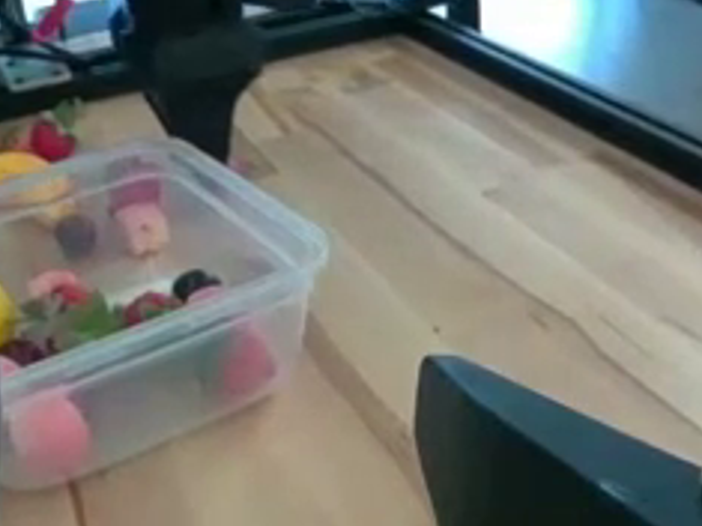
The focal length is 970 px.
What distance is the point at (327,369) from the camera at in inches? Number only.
17.0
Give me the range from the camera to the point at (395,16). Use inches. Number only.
33.1
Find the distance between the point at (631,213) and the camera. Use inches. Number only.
21.6
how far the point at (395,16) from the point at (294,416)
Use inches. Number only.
20.4
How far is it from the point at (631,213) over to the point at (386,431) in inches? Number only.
8.7
